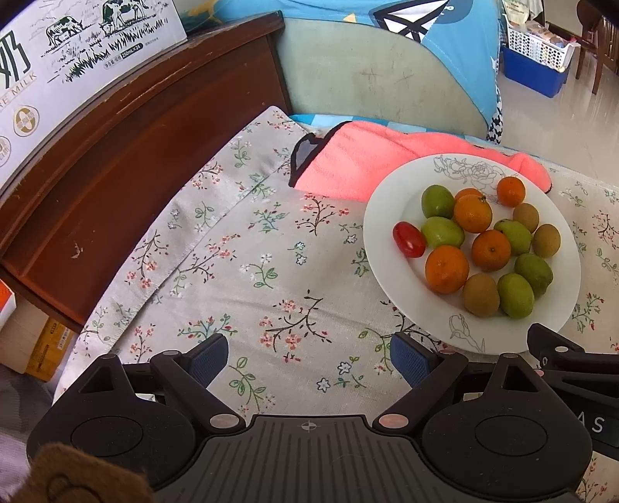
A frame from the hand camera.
What's the length of the vector from the spot at pixel <310, 342> to the dark wooden board near <128, 155> (mm)? Number only.
Answer:
248
What's the length of the vector from the flowered tablecloth near <248, 271> to the spot at pixel <238, 222> (mm)? Number only.
Answer:
70
What's the length of the vector from the spot at pixel <339, 125> to the spot at pixel <275, 390> (mm)? Number only.
Answer:
281
What's the length of the vector from the spot at pixel <90, 103> to the spot at pixel <505, 277> (mm)? Number only.
Answer:
395
From where this photo was taken, how far away is the flowered tablecloth near <248, 271> (mm)? Number only.
Answer:
254
How far is the spot at pixel <310, 342> from where the picture was taken (mm)? Number only.
Answer:
208
The dark wooden board near <128, 155> is less than 100 millimetres from camera, true?
Answer:
No
